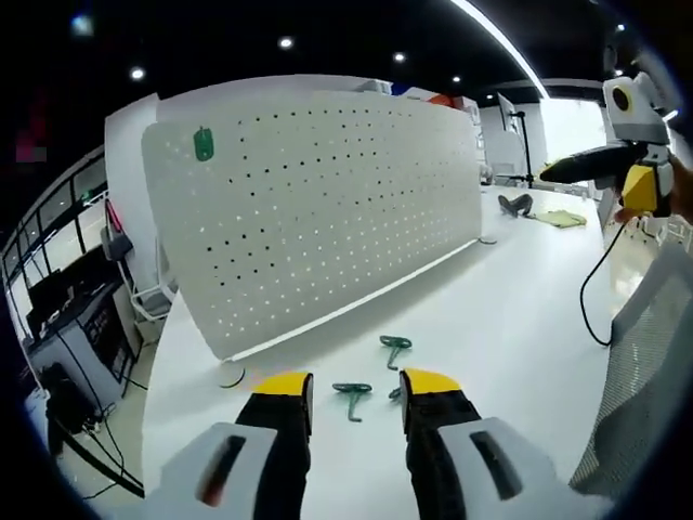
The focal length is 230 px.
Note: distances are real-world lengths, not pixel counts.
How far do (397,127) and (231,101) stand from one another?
28.9cm

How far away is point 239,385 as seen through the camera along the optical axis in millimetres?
262

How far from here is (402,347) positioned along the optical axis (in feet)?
0.95

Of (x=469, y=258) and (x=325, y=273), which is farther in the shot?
(x=469, y=258)

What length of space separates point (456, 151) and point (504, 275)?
0.31 m

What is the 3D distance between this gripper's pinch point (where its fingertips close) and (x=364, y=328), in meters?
0.23

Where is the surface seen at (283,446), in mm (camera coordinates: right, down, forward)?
(-21, 54, 50)

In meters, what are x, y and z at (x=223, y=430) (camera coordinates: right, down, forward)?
(-0.039, 0.050, 0.047)

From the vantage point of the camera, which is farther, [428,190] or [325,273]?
[428,190]

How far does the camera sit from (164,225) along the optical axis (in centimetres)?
21.6

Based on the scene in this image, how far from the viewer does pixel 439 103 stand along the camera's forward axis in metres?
3.57

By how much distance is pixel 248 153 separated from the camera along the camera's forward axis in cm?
25.3

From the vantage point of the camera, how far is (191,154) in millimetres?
211

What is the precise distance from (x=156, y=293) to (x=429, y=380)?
1.89 m

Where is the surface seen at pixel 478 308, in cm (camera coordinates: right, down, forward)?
(20.7, 7.1, 33.3)

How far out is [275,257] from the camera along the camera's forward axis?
31.1 centimetres

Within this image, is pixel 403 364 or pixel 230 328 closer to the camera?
pixel 403 364

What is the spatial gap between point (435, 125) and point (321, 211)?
0.33m

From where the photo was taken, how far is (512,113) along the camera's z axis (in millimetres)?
1416

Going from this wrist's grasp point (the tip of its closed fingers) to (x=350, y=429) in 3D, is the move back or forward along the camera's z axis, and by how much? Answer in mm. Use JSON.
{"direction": "forward", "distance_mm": 68}

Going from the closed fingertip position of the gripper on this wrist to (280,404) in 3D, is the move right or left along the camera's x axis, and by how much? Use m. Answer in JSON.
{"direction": "left", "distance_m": 0.024}

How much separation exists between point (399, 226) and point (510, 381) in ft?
1.05

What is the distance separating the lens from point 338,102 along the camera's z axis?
11.56 inches

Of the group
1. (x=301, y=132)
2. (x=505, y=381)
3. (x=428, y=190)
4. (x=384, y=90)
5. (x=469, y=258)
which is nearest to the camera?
(x=505, y=381)

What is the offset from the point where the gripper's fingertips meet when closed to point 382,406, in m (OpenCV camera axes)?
(0.035, 0.103, 0.088)

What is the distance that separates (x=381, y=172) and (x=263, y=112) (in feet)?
0.71

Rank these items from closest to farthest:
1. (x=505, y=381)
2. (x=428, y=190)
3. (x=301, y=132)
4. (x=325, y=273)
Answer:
1. (x=505, y=381)
2. (x=301, y=132)
3. (x=325, y=273)
4. (x=428, y=190)
